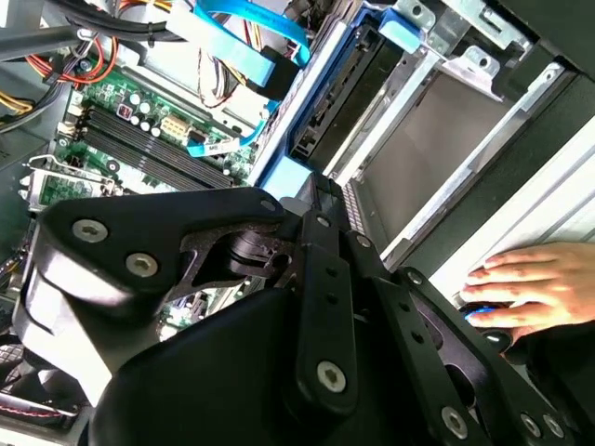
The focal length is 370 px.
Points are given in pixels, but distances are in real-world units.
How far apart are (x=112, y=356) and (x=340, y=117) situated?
139mm

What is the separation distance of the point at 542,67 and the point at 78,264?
171 mm

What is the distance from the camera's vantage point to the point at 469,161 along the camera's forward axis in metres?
0.166

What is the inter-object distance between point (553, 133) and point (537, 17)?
0.047 m

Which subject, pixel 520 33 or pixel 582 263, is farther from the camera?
pixel 582 263

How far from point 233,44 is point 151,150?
232 millimetres

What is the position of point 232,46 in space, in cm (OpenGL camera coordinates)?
(-1.9, 5.4, -11.2)

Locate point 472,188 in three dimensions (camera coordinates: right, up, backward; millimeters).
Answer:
(80, 15, -166)

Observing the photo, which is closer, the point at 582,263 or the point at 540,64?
the point at 540,64

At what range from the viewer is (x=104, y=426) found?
5.0 cm

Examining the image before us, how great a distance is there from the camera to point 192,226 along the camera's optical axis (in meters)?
0.090

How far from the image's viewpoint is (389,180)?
28.5 centimetres

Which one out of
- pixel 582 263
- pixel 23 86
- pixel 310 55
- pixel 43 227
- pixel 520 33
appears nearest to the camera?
pixel 43 227

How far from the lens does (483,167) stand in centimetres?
16.4

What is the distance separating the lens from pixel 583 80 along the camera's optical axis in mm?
141

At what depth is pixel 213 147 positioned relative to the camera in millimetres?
272

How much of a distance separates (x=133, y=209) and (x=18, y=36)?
0.204 m

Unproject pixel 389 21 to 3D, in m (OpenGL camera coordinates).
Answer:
(0.036, 0.077, -0.141)

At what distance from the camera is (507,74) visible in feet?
0.486

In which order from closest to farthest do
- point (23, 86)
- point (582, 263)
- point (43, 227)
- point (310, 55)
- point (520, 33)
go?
point (43, 227) → point (520, 33) → point (310, 55) → point (23, 86) → point (582, 263)

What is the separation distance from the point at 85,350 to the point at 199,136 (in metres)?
0.259

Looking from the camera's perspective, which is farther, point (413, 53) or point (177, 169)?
point (177, 169)

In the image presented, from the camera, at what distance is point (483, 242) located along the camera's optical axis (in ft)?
1.282
